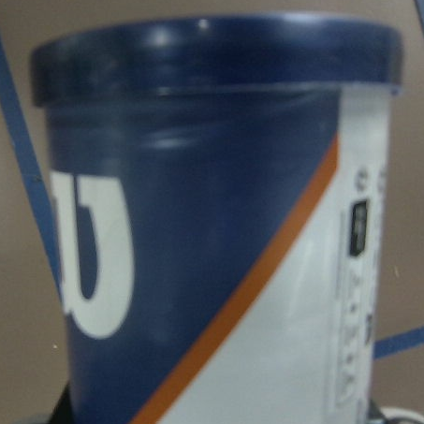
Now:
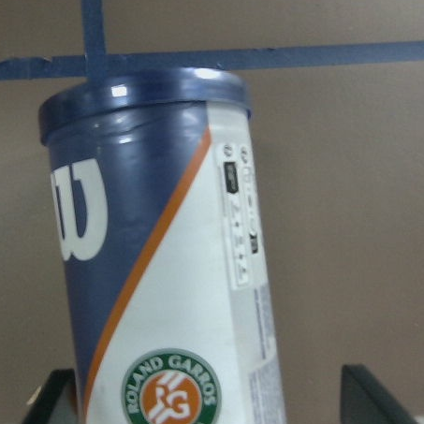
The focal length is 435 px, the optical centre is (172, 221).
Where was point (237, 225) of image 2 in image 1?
moved
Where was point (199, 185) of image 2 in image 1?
moved
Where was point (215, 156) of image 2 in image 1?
moved
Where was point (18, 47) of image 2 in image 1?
out of view
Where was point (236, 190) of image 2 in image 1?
moved
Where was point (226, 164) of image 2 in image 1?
moved
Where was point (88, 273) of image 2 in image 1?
moved
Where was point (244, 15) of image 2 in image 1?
out of view
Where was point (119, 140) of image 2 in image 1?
moved
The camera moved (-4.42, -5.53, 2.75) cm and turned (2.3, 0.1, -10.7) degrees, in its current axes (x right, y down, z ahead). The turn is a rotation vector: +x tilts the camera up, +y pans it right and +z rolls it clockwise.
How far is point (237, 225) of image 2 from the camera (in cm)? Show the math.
In image 1: it moved, so can't triangulate
Depth ~ 13.3 cm
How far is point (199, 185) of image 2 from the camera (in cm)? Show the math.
In image 1: it moved, so can't triangulate
Depth ~ 12.8 cm
